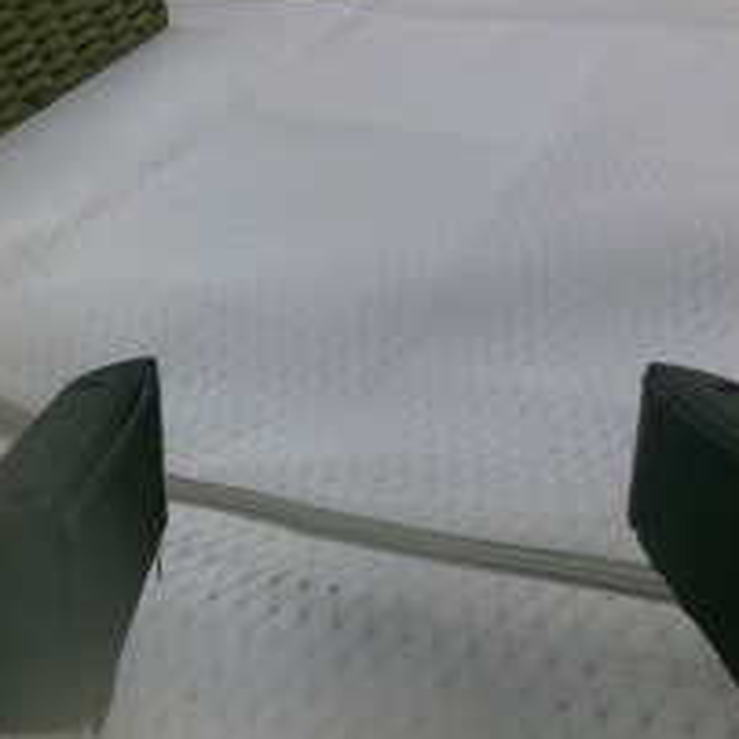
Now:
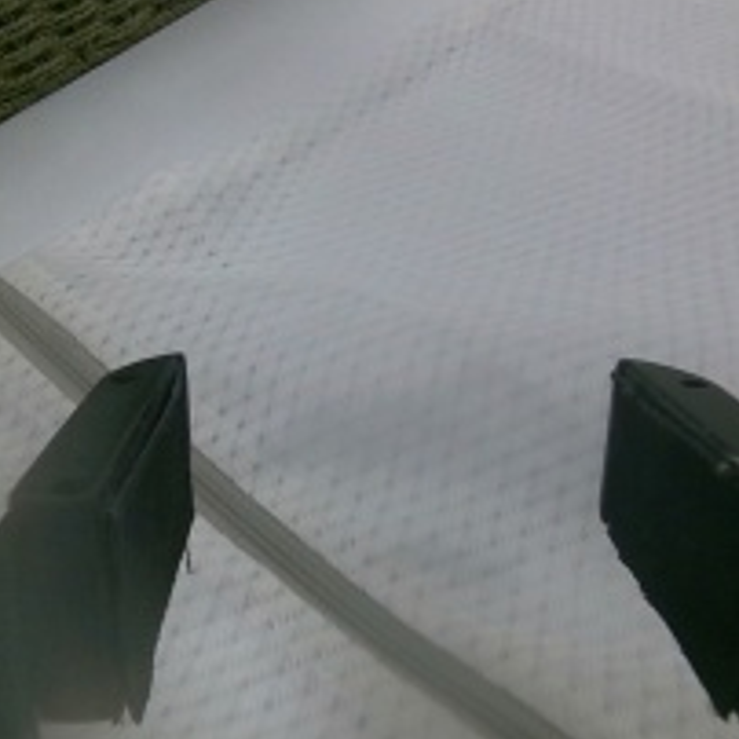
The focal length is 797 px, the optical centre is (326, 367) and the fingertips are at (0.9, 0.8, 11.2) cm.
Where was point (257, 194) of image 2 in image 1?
[59, 244]
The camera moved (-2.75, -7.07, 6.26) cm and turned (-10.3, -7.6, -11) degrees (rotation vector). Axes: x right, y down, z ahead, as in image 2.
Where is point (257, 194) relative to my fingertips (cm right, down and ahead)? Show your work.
In image 1: (59, 244)
Lens distortion: small
Corrected for the turn = (59, 244) rotated by (10.3, 7.6, 11) degrees = (204, 58)
Shift in y = 58 - 194 = -136 px
Pixels from centre = 58 - 367 = -309 px
Depth = (focal length * move down - pixels from centre * move ahead) / shift = (797 * (-7.07) - (-309) * 6.26) / (-136) = (-5634.79 - (-1934.34)) / (-136) = -3700.45 / (-136) = 27.2 cm
Right of the camera = (x - centre x) * depth / focal length = (257 - 326) * 27.2 / 797 = -2.4 cm
Down from the camera = (y - centre y) * depth / focal length = (194 - 367) * 27.2 / 797 = -5.9 cm
Offset = (right, down, depth) - fingertips = (-2.4, -5.9, 27.2) - (0.9, 0.8, 11.2) = (-3.3, -6.7, 16.0) cm
Between the fingers? no
